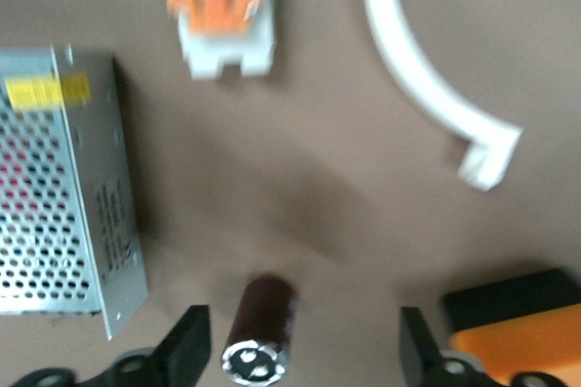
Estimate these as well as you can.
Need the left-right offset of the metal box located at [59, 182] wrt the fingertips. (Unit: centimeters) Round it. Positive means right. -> -10
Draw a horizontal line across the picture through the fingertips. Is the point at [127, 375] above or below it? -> Below
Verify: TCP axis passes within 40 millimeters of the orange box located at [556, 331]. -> Nope
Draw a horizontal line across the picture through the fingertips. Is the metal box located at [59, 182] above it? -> Yep
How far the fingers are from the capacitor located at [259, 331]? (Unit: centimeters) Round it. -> 2
